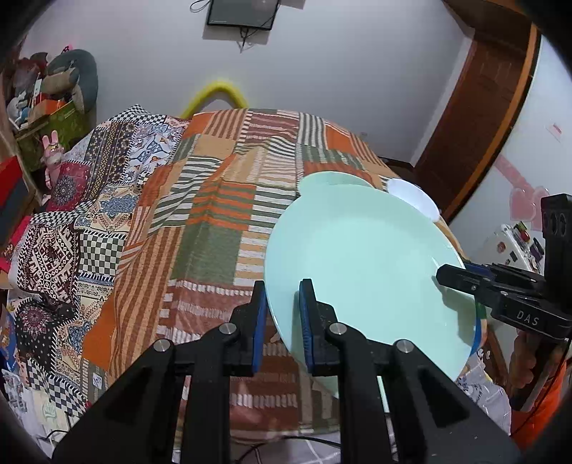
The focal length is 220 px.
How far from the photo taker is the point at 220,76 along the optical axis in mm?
1117

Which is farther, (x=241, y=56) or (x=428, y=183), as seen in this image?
(x=428, y=183)

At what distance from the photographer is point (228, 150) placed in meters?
0.596

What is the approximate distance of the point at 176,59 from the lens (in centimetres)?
92.2

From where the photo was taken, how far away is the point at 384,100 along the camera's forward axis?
5.016 feet

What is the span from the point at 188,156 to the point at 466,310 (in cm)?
65.3

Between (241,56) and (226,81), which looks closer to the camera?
(241,56)

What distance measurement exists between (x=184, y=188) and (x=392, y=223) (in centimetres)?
39.9

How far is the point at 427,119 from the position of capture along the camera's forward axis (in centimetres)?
176.8

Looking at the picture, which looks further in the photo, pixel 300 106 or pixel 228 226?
pixel 300 106

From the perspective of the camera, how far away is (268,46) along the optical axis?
1.035 meters

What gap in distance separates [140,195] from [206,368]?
0.562m

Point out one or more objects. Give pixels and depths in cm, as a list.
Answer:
- striped patchwork cloth (215, 214): 35.1 cm
- large mint-green plate (358, 257): 14.6 cm

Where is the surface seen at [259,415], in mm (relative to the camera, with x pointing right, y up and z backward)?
(-30, -204, -176)

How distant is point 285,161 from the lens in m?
0.548

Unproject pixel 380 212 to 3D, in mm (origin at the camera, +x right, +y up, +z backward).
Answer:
(77, 14, -167)

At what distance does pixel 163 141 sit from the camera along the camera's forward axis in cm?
61.7

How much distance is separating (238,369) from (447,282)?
0.169 metres
